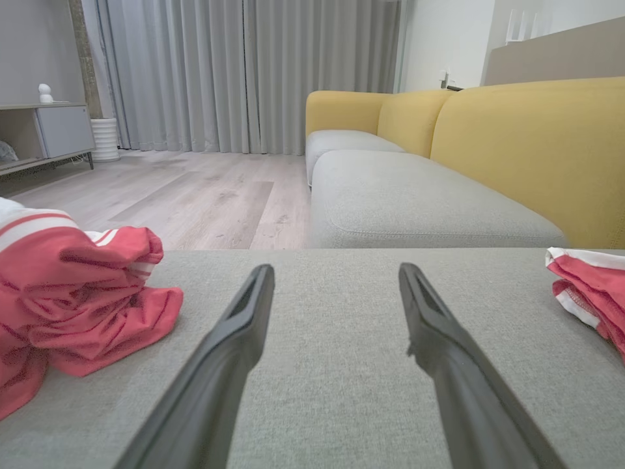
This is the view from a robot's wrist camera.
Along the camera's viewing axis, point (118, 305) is 26.5 cm out.
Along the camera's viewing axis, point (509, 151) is 97.7 cm out.
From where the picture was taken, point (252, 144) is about 367.2 cm away.
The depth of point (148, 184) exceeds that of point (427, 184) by 140.0 cm.
